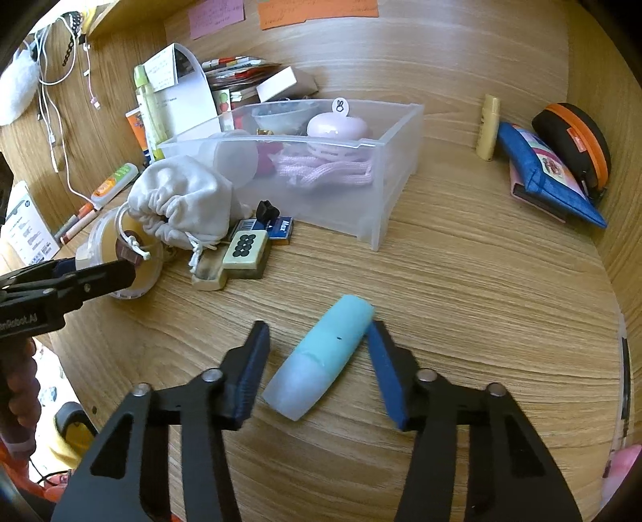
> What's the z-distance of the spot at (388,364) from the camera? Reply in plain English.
The distance between the lens and the spot at (388,364) is 0.08 m.
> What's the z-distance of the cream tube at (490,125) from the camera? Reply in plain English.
The distance between the lens and the cream tube at (490,125) is 0.24 m.
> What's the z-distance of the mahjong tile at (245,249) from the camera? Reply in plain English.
The distance between the lens and the mahjong tile at (245,249) is 0.16 m.
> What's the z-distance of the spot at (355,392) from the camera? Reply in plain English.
The distance between the lens and the spot at (355,392) is 0.11 m.
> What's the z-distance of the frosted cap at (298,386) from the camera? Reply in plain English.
The distance between the lens and the frosted cap at (298,386) is 0.10 m.
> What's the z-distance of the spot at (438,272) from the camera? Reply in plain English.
The distance between the lens and the spot at (438,272) is 0.15 m.
